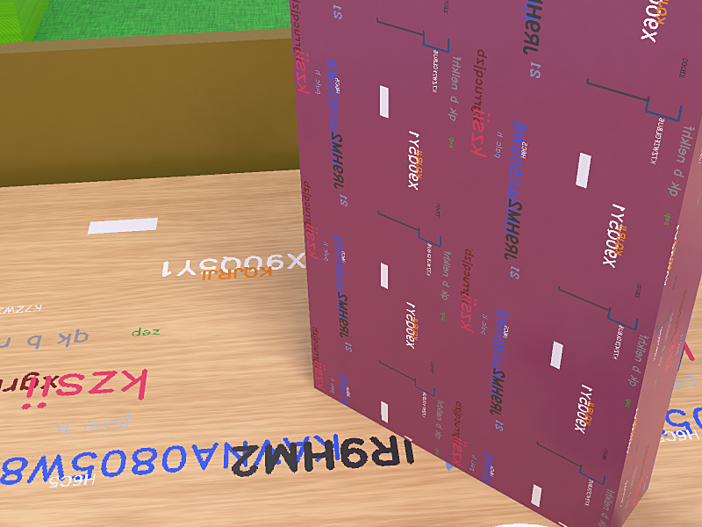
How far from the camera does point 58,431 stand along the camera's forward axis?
0.575 m

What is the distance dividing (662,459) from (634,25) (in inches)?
11.58

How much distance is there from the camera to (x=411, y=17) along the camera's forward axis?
1.332 ft

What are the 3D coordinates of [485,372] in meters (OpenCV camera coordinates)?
(0.069, 0.056, 0.488)

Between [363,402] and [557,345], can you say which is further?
[363,402]

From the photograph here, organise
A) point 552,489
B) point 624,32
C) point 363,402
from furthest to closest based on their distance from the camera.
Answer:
point 363,402
point 552,489
point 624,32

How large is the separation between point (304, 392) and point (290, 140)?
28.5 cm

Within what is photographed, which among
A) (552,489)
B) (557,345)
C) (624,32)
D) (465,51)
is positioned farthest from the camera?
(552,489)

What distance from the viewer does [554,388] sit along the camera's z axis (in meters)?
0.462

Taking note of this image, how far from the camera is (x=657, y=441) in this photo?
502 mm

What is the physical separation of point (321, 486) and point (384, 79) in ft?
0.772

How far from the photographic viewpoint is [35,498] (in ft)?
1.756

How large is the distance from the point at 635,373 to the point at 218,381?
28.0 cm

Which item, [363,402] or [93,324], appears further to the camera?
[93,324]

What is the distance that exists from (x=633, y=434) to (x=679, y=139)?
0.517 ft

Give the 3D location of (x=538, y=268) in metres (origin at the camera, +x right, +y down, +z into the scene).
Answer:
(0.084, 0.002, 0.431)

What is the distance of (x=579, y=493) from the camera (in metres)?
0.488

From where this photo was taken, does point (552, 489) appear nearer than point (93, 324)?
Yes

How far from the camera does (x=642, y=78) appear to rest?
0.352 meters

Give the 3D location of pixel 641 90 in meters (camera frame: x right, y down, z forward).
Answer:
(0.108, -0.064, 0.355)

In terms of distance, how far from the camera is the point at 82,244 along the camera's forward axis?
0.730 metres

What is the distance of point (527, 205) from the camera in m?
0.417

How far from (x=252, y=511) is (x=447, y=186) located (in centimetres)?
21.5
